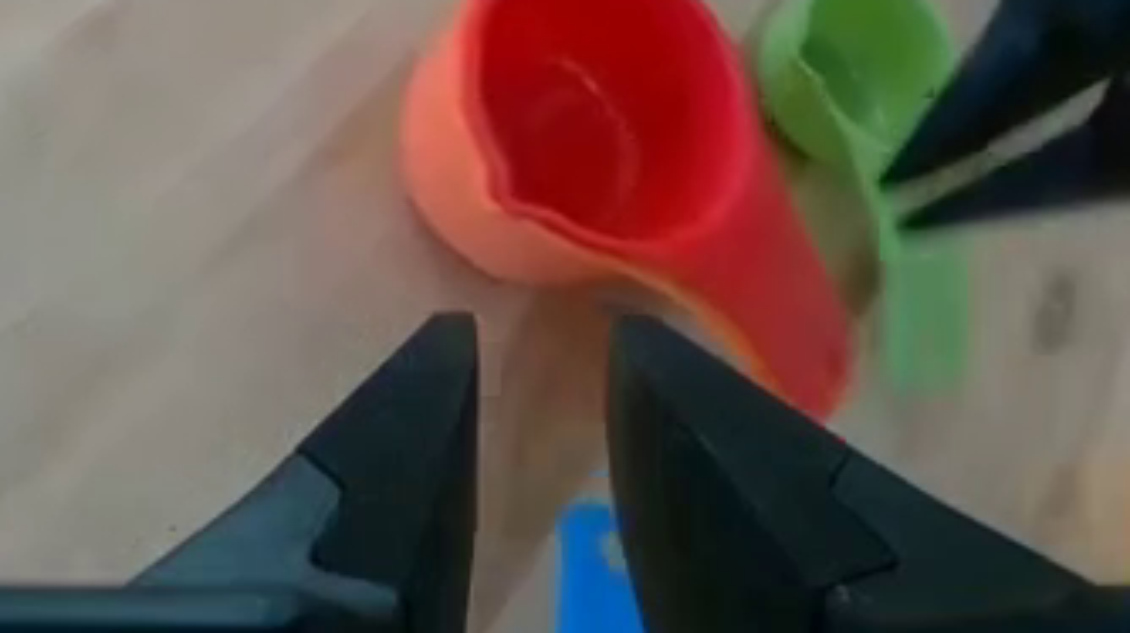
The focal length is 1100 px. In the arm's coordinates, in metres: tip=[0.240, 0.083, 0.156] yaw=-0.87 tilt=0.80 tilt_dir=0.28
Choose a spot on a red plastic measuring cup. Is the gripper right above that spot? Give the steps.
Red plastic measuring cup: at (586, 154)
Where the gripper would land: (215, 498)
Gap right in the picture ~ 0.096 m
Gap up in the picture ~ 0.097 m
Picture right, in the arm's axes = (cos(yaw), sin(yaw)) = (cos(-0.87), sin(-0.87)) = (0.645, -0.764)
Picture up, in the arm's axes = (-sin(yaw), cos(yaw)) = (0.764, 0.645)
Move = gap right * picture right + gap up * picture up = 0.096 * (0.645, -0.764) + 0.097 * (0.764, 0.645) = (0.136, -0.011) m
New position = tip + move = (0.240, 0.083) + (0.136, -0.011) = (0.376, 0.072) m
Length of the move = sqrt(0.136**2 + (-0.011)**2) = 0.136 m
Lined up (within 0.02 m)? 0.136 >= 0.02, so no
